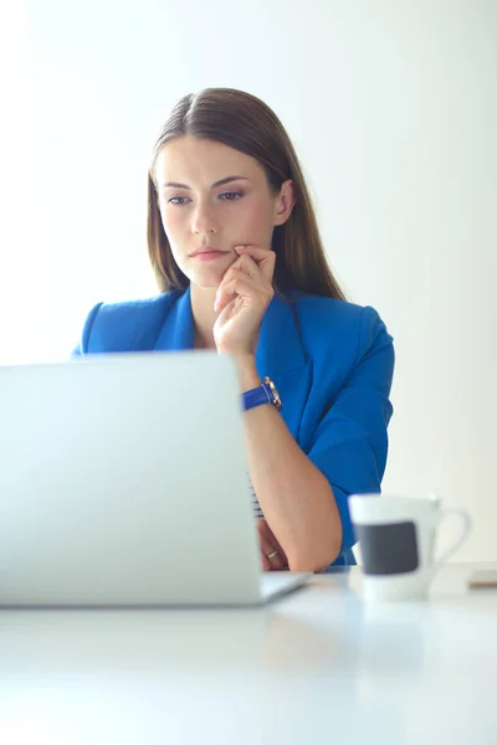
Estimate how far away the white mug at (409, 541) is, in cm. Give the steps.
Edges: (353, 527), (470, 527)
Real size ~ 10.8 cm
Size in pixels = 470 - 353 = 117 px
Focal length ~ 1710 px
Distance from the camera = focal length * real size / size in pixels = 1710 * 10.8 / 117 = 157.8 cm
